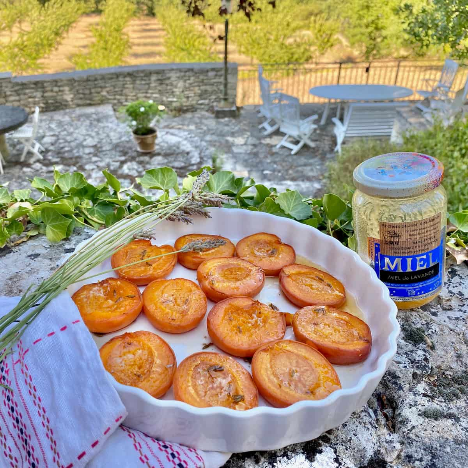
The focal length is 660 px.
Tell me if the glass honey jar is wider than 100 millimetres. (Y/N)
N.
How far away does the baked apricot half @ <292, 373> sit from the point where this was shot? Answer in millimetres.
468 millimetres.
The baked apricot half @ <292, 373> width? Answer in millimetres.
47 millimetres.
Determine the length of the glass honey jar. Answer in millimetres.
125 millimetres.
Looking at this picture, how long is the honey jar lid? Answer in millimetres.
72 millimetres.
